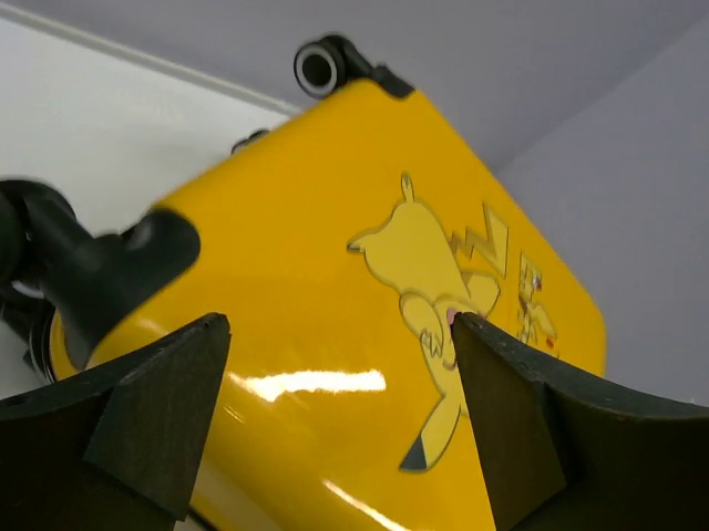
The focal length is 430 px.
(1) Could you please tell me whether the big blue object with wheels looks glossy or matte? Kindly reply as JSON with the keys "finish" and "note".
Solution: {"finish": "glossy", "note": "The big object with wheels is actually yellow, not blue."}
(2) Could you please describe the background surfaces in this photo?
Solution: The background has plain, pale grey and white surfaces.
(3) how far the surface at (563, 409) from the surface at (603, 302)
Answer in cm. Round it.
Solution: 88 cm.
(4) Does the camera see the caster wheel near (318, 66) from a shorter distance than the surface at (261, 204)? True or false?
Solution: False.
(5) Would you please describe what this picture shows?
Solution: The picture shows a glossy yellow suitcase with black wheels and a Pikachu design, seen between two dark gripper fingers.
